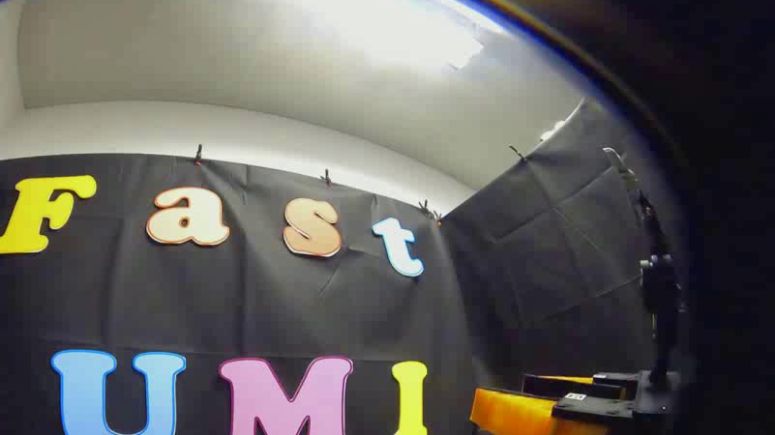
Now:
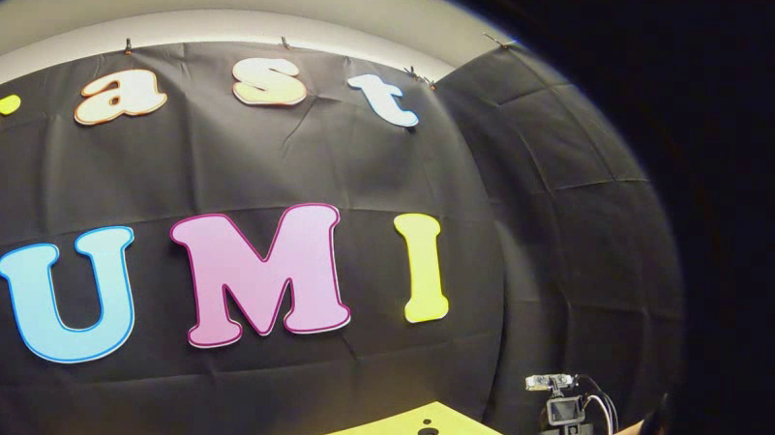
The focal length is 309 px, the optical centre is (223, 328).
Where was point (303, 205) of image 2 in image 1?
[326, 357]
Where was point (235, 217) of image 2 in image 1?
[273, 363]
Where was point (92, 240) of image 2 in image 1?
[149, 361]
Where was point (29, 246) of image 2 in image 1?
[89, 351]
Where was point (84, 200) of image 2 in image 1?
[146, 319]
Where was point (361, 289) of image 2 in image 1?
[361, 424]
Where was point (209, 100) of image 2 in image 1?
[263, 240]
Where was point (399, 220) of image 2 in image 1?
[396, 368]
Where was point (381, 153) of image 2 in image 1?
[389, 305]
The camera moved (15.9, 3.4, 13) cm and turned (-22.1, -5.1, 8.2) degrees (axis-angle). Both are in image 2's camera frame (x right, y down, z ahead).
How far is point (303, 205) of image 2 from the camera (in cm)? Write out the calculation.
Match in image 1: (326, 357)
Lens distortion: too large to triangulate
Estimated depth ≈ 60.0 cm
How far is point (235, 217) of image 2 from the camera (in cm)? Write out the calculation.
Match in image 1: (273, 363)
Lens distortion: too large to triangulate
Estimated depth ≈ 61.2 cm
